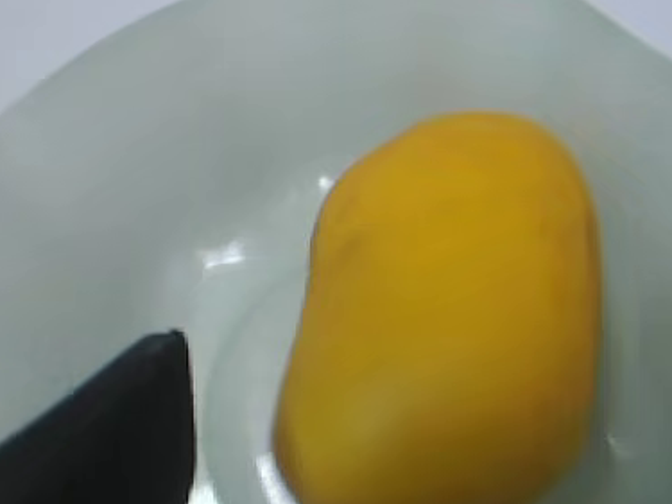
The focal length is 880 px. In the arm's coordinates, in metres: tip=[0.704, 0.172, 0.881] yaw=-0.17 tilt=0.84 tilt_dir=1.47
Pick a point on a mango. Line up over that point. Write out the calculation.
Mango: pixel (445, 321)
Where the gripper would land: (456, 479)
Gap right in the image: about -0.001 m
Gap up in the image: about 0.029 m
Image right, in the arm's axes = (cos(yaw), sin(yaw)) = (cos(-0.17), sin(-0.17)) = (0.986, -0.169)
Image up, in the arm's axes = (-sin(yaw), cos(yaw)) = (0.169, 0.986)
Move = gap right * image right + gap up * image up = -0.001 * (0.986, -0.169) + 0.029 * (0.169, 0.986) = (0.004, 0.029) m
New position = tip + move = (0.704, 0.172) + (0.004, 0.029) = (0.708, 0.201) m
Distance to move = sqrt(0.004^2 + 0.029^2) = 0.029 m
Lined up to begin with (within 0.02 m)? 0.029 >= 0.02, so no
